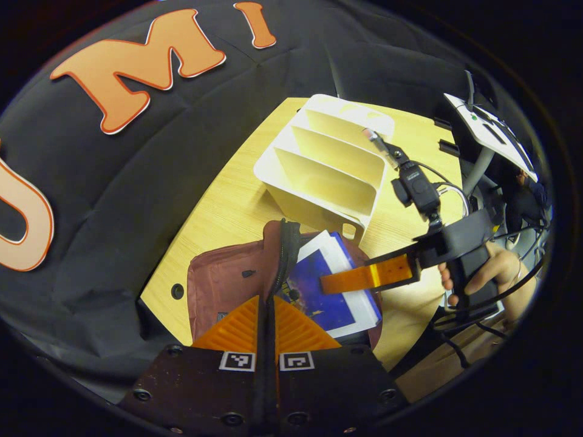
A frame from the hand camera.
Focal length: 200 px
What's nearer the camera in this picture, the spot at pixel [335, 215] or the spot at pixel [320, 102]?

The spot at pixel [335, 215].

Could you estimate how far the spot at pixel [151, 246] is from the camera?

0.424 m.

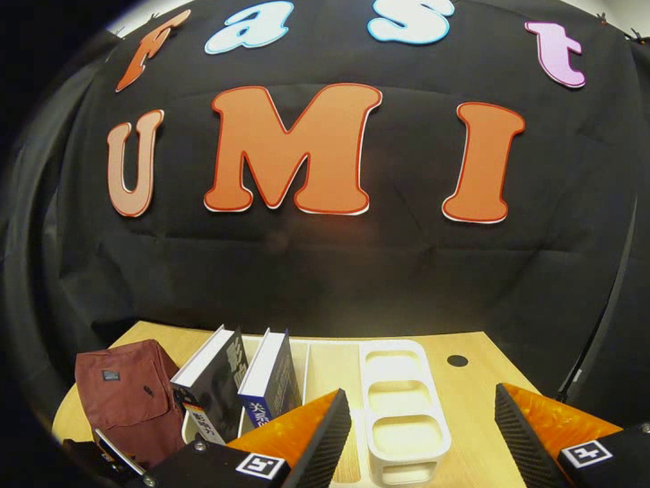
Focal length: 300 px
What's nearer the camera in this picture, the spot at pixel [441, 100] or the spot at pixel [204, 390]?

The spot at pixel [204, 390].

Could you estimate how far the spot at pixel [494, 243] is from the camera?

0.572 m.

